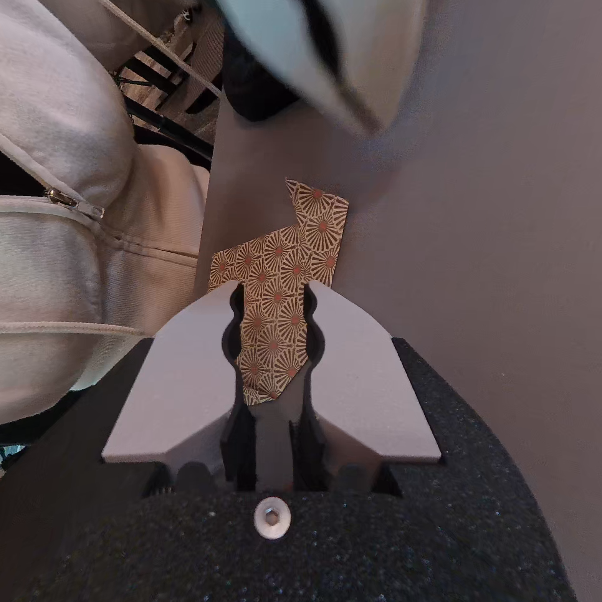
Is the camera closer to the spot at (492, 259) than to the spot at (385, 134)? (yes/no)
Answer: Yes.
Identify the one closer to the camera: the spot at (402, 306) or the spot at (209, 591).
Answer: The spot at (209, 591).
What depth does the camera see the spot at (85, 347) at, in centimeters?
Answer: ~21.6 centimetres.
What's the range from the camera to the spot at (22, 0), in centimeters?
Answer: ~18.3 centimetres.
